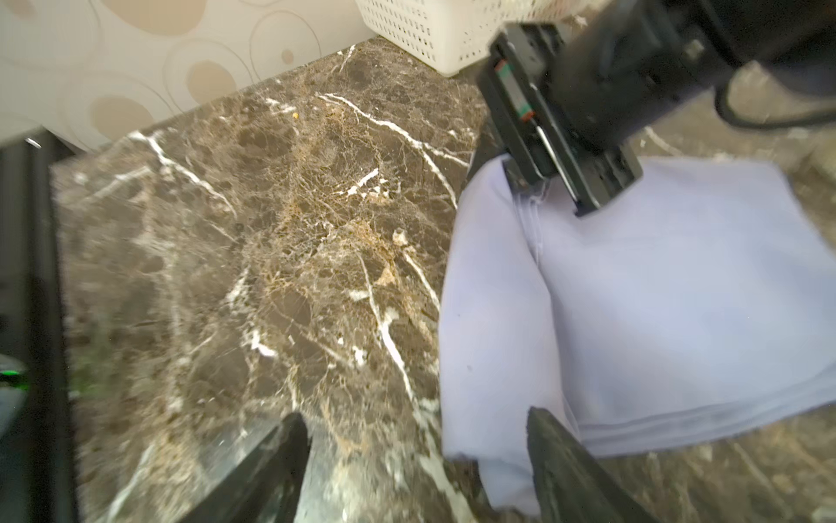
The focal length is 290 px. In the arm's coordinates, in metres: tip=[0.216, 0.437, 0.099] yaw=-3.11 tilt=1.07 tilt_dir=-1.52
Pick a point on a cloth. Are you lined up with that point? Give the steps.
Cloth: pixel (648, 317)
Spot straight below the gripper: (422, 449)
Gap right in the picture: about 0.146 m
Gap up in the picture: about 0.067 m
Picture right, in the arm's axes = (cos(yaw), sin(yaw)) = (cos(-3.11), sin(-3.11)) = (-1.000, -0.032)
Picture up, in the arm's axes = (-sin(yaw), cos(yaw)) = (0.032, -1.000)
Move = gap right * picture right + gap up * picture up = 0.146 * (-1.000, -0.032) + 0.067 * (0.032, -1.000) = (-0.144, -0.072) m
Target = tip + move = (0.216, 0.437) + (-0.144, -0.072) = (0.072, 0.365) m
Length of the move = sqrt((-0.144)^2 + (-0.072)^2) = 0.161 m
Lined up (within 0.02 m)? 0.161 >= 0.02, so no
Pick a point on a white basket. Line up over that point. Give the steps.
White basket: pixel (445, 31)
Spot straight below the gripper: (422, 449)
Gap right in the picture: about 0.028 m
Gap up in the picture: about 0.344 m
Picture right, in the arm's axes = (cos(yaw), sin(yaw)) = (cos(-3.11), sin(-3.11)) = (-1.000, -0.032)
Picture up, in the arm's axes = (-sin(yaw), cos(yaw)) = (0.032, -1.000)
Move = gap right * picture right + gap up * picture up = 0.028 * (-1.000, -0.032) + 0.344 * (0.032, -1.000) = (-0.017, -0.345) m
Target = tip + move = (0.216, 0.437) + (-0.017, -0.345) = (0.199, 0.092) m
Length of the move = sqrt((-0.017)^2 + (-0.345)^2) = 0.345 m
Lined up already (within 0.02 m)? 0.345 >= 0.02, so no
